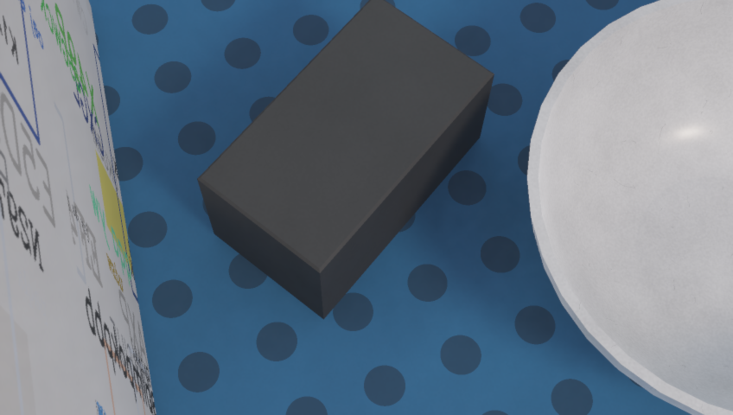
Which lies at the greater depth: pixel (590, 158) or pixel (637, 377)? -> pixel (590, 158)
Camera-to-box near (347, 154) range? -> 305 millimetres
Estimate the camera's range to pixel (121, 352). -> 274 millimetres
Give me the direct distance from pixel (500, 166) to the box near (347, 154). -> 67 millimetres
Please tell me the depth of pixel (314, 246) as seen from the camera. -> 294 millimetres
